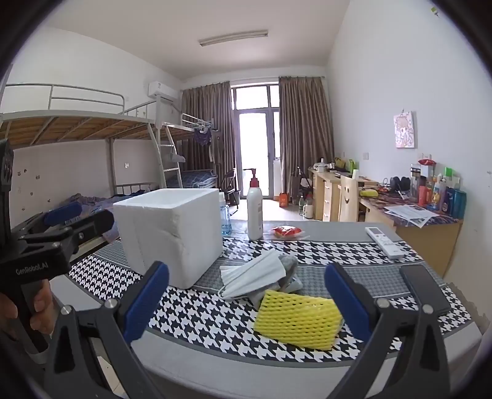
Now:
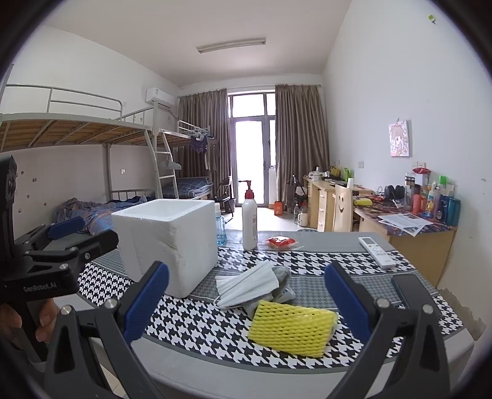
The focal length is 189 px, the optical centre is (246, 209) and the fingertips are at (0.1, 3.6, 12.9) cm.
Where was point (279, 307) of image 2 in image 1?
[286, 297]
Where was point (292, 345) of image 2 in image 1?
[300, 337]
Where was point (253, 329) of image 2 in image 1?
[259, 320]
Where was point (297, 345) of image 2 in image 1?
[305, 337]
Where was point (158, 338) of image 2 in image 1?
[160, 331]
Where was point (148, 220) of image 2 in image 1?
[150, 208]
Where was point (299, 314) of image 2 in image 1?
[307, 304]
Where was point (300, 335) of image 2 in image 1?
[308, 326]
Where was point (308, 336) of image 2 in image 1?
[316, 327]
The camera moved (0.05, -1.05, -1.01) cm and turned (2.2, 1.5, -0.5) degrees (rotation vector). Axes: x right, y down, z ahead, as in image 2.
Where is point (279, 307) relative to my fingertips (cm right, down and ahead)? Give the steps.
In image 1: (286, 297)
Lens distortion: too large to triangulate
Estimated depth ≈ 23.5 cm
Right of the camera ≈ 4.6 cm
Down from the camera ≈ 13.8 cm
From the fingertips = (right, down, depth) - fingertips = (4.6, 13.8, 23.5) - (0.1, 3.6, 12.9) = (4.5, 10.2, 10.6) cm
Between the fingers? no
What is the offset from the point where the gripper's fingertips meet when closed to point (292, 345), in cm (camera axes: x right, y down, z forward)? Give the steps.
In image 1: (300, 337)
Lens distortion: too large to triangulate
Estimated depth ≈ 19.5 cm
Right of the camera ≈ 6.1 cm
Down from the camera ≈ 17.9 cm
From the fingertips = (right, down, depth) - fingertips = (6.1, 17.9, 19.5) - (0.1, 3.6, 12.9) = (6.0, 14.3, 6.6) cm
Between the fingers? no
